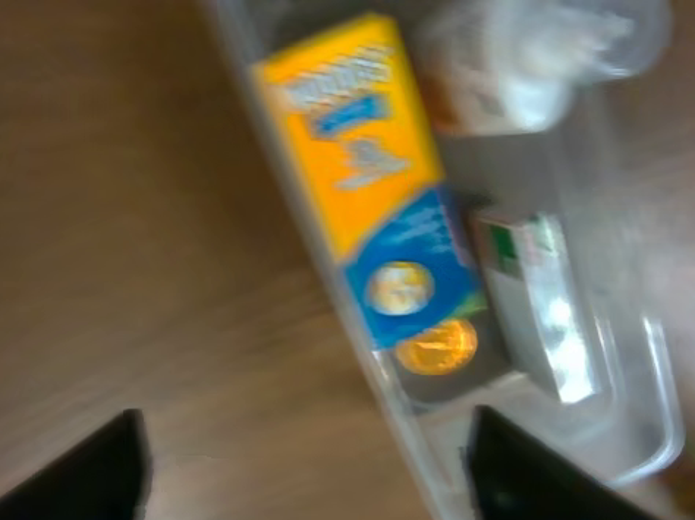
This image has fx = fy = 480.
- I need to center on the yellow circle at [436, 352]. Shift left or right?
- Right.
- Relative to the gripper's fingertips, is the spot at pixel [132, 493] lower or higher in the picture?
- Lower.
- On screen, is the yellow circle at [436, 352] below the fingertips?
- No.
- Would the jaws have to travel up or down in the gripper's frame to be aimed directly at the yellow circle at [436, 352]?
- Down.
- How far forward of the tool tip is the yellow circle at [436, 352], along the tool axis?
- 6.0 inches.
